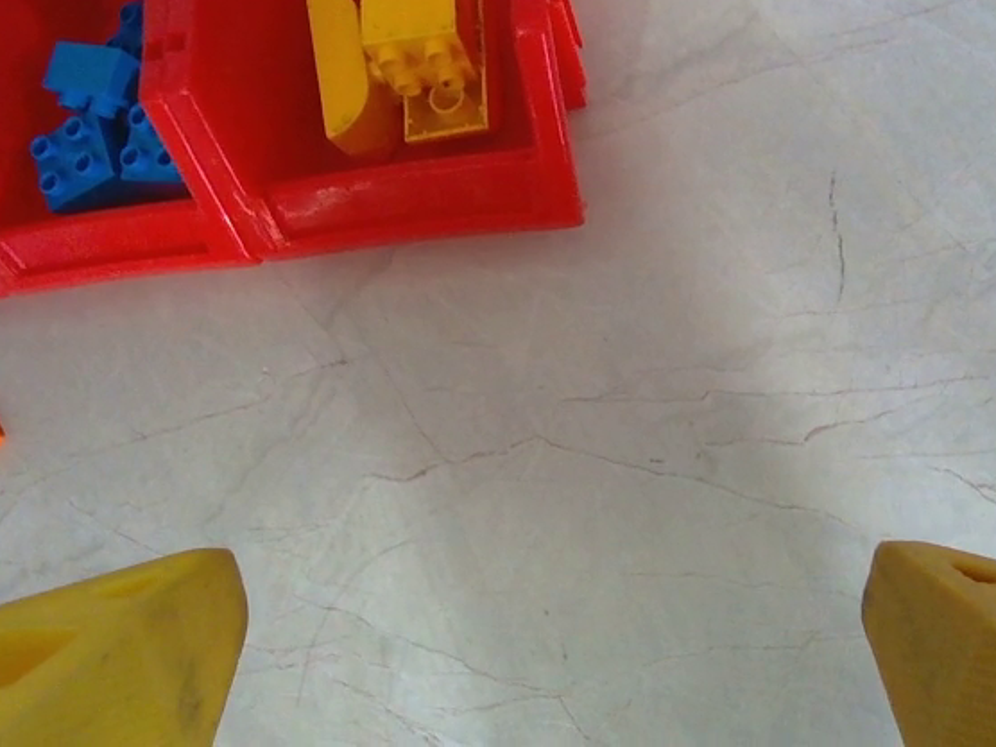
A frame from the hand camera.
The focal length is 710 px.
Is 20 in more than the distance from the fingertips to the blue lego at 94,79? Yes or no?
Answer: yes
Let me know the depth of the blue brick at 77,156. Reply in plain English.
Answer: Relative to the camera, the blue brick at 77,156 sits at a depth of 10.5 in.
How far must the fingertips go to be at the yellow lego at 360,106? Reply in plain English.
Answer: The gap between the jaw tips and the yellow lego at 360,106 is about 8.0 in.
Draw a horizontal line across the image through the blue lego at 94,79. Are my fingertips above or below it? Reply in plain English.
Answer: The fingertips appear below the blue lego at 94,79 in the image.
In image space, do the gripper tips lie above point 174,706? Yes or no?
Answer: Yes.
